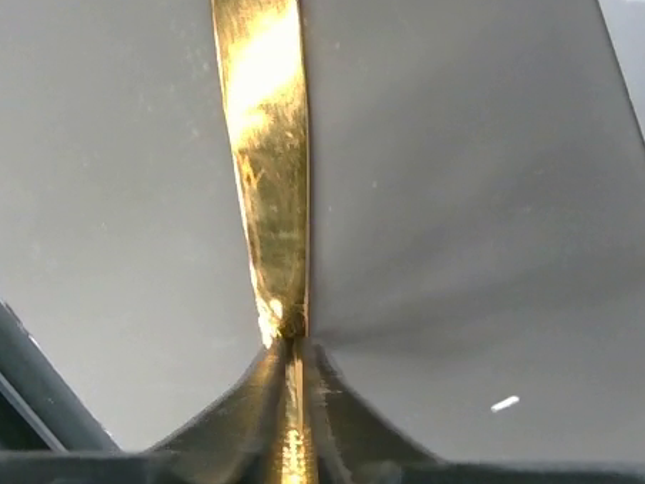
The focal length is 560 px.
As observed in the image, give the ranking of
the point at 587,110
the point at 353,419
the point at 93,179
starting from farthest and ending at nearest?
1. the point at 93,179
2. the point at 587,110
3. the point at 353,419

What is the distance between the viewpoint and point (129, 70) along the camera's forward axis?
0.132 meters

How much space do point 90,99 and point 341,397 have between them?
0.307 feet

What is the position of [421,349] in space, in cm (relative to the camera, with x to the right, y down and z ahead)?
(2.7, 2.9, 15.0)

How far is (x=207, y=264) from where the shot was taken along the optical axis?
148 millimetres

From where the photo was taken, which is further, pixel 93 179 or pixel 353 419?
pixel 93 179

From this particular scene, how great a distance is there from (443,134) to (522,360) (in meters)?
0.064

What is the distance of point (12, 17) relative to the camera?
130 millimetres

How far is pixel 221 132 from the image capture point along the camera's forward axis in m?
0.134

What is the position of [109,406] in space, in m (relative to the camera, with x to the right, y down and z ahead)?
(-0.067, 0.052, 0.171)

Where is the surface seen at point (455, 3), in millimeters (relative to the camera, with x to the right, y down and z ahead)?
(27, -49, 118)

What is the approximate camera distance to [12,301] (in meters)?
0.160

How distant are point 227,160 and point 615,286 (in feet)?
0.326

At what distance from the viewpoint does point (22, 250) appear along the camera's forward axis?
0.154 metres

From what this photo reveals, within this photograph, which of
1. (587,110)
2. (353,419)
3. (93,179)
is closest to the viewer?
(353,419)

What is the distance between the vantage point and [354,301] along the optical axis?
14.7cm

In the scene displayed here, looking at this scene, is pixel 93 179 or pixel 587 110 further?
pixel 93 179

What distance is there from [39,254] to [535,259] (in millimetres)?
132

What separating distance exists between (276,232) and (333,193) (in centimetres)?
1.7

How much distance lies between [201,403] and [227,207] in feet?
0.210

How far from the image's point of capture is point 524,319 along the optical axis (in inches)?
5.63

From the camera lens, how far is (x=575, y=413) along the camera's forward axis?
151 mm

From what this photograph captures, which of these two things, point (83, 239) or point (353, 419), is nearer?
point (353, 419)
